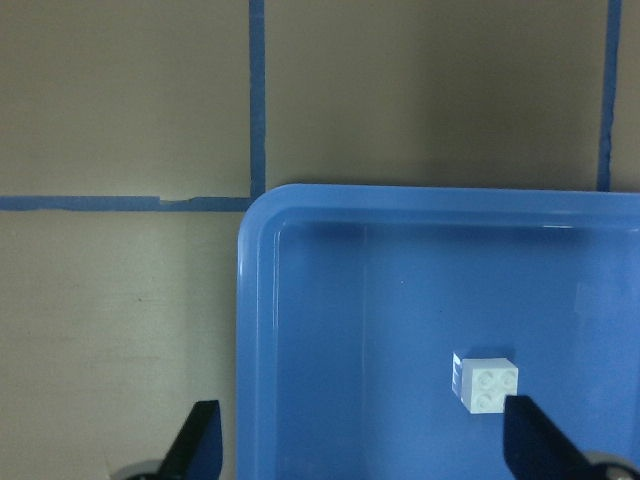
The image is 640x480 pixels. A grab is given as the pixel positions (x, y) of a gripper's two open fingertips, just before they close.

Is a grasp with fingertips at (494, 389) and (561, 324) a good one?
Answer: No

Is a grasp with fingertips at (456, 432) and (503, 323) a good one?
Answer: Yes

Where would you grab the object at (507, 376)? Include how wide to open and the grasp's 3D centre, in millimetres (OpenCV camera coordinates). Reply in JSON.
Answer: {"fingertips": [[451, 412], [516, 346]], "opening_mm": 65, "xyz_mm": [114, 97, 327]}

